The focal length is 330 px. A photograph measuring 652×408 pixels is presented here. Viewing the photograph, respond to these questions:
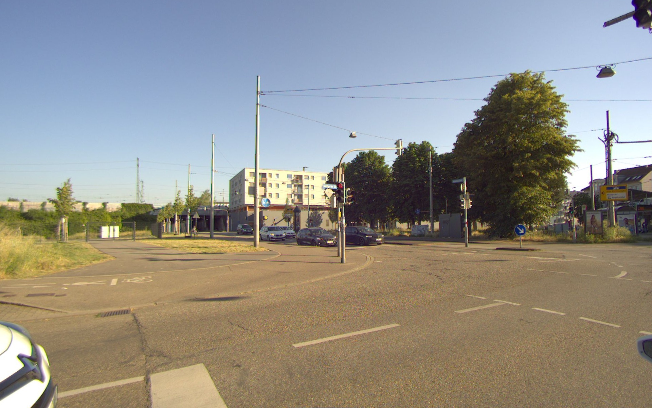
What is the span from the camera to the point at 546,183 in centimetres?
3569

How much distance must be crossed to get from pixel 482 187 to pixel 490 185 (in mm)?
3803

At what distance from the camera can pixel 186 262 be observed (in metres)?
12.4

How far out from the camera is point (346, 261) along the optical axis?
13129 millimetres

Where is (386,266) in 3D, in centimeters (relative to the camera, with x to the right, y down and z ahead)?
(204, 201, 1174)

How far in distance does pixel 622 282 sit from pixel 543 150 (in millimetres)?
26557

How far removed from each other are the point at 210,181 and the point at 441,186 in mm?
33546

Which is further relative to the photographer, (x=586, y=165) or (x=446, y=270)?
(x=586, y=165)

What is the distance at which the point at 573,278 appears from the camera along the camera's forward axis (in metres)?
8.09

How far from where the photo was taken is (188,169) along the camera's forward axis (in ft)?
166

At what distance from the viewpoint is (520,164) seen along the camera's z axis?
29.5 m

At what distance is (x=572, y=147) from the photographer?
1177 inches

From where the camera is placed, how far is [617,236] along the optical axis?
26.8 m

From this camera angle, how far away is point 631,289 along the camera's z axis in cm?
679

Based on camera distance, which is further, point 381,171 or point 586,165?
point 381,171

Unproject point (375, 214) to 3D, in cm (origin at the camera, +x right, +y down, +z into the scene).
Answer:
(909, 150, 6481)

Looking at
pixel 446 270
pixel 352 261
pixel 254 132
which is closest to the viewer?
pixel 446 270

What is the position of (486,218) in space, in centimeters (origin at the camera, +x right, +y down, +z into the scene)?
(1738, 124, 3666)

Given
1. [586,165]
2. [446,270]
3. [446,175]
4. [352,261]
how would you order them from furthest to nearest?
[446,175]
[586,165]
[352,261]
[446,270]

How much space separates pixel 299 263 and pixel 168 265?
463 cm

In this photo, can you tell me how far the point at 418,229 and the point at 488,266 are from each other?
30.4 m

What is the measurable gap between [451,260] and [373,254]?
3942 millimetres

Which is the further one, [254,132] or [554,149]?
[554,149]
